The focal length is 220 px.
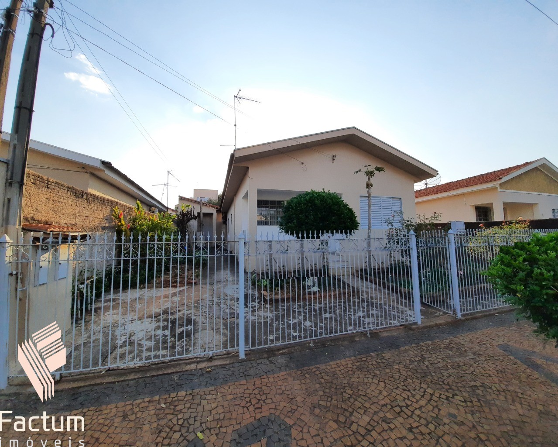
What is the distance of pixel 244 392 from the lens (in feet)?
8.94

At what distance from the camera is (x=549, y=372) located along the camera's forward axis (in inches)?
120

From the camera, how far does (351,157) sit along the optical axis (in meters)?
9.58

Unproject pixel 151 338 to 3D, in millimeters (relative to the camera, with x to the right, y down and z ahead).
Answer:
(-2362, 2123, 4105)

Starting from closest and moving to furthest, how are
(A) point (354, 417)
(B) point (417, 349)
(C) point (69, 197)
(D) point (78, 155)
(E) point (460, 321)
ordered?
(A) point (354, 417) → (B) point (417, 349) → (E) point (460, 321) → (C) point (69, 197) → (D) point (78, 155)

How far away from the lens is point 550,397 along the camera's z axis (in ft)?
8.52

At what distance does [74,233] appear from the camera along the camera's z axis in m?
3.53

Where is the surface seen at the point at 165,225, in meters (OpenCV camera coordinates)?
(-5.21, 0.11, 10.17)

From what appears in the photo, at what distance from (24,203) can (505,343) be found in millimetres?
9577

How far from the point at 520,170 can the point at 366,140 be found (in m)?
9.70

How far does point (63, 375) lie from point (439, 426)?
468 centimetres

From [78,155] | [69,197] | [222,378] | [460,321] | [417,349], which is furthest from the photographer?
[78,155]

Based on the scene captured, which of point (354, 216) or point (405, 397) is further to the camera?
point (354, 216)

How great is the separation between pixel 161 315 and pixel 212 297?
3.31 meters

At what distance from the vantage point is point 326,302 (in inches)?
235

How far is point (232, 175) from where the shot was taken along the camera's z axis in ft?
30.2

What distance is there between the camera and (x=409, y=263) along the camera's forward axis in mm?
5535

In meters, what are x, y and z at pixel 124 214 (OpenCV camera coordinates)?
(-6.55, -0.36, 9.37)

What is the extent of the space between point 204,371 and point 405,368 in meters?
2.86

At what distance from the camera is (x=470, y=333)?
422 centimetres

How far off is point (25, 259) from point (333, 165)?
352 inches

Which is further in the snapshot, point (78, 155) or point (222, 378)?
point (78, 155)
